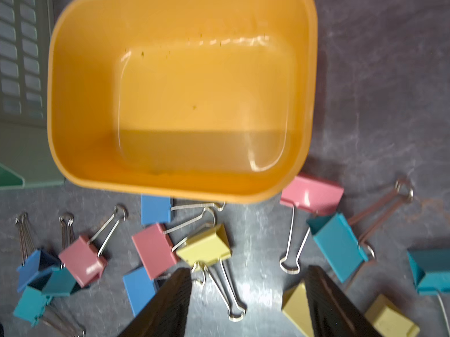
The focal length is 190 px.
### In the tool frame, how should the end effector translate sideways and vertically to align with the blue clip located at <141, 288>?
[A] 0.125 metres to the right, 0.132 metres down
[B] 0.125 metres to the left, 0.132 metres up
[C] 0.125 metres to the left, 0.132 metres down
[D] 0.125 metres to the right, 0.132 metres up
C

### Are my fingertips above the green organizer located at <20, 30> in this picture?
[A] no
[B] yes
A

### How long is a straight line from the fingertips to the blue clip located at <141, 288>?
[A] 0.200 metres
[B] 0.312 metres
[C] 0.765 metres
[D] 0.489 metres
A

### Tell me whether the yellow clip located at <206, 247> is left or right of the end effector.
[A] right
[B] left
B

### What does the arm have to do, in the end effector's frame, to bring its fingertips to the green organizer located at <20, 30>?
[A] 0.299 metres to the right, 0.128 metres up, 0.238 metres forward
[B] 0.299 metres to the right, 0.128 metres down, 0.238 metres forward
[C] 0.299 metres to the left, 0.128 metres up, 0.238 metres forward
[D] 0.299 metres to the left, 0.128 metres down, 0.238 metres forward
C

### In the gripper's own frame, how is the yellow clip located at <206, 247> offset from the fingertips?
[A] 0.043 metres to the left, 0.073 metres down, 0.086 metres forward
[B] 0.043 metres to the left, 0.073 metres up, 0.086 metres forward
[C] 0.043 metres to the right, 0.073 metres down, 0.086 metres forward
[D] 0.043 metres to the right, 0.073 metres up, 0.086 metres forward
A

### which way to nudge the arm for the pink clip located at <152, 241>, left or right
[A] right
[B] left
B

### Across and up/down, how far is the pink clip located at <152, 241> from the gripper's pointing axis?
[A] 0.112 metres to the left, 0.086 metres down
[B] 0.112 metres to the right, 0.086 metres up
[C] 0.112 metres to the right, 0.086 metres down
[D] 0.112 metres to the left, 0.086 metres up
A

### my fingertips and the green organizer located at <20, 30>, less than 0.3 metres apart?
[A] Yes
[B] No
B

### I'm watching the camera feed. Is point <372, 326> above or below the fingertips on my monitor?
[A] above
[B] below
B

